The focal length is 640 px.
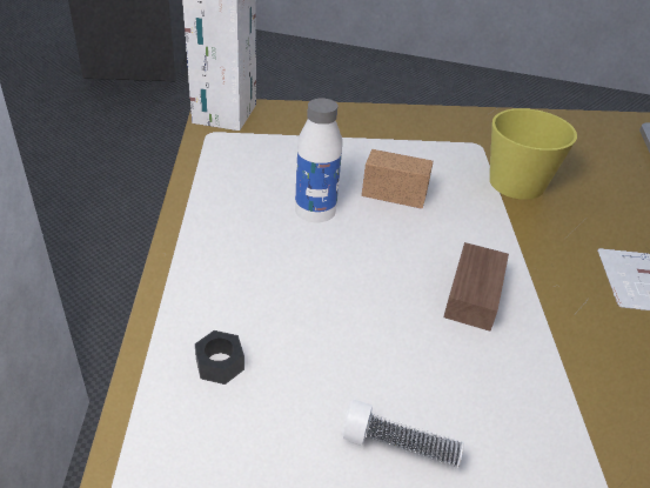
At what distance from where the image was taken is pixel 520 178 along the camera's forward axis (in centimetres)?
74.1

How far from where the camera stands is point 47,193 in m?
1.977

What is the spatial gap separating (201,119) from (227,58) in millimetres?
101

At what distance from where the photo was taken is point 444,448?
481 millimetres

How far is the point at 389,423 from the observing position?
49.3 cm

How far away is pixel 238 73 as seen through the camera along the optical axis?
31.17 inches

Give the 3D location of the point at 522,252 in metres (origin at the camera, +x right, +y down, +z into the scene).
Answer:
(0.207, 0.008, 0.693)

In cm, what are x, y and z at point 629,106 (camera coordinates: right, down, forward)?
(121.2, -55.1, 264.9)

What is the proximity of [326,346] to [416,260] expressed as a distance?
154 millimetres

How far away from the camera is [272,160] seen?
2.610 feet

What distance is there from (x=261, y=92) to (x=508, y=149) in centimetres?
197.7

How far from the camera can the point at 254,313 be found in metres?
0.597

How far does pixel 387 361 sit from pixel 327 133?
233 mm

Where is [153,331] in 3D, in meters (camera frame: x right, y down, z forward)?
(-0.156, 0.079, 0.571)

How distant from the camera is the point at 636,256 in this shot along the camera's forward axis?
2.292 ft

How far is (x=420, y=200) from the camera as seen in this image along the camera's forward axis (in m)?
0.730
